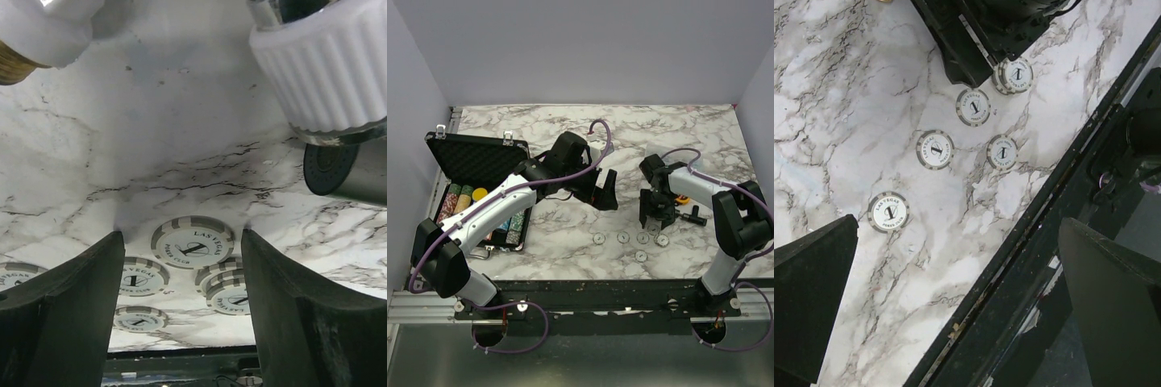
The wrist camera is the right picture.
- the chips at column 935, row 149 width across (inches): 1.4
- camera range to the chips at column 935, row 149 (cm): 34.2
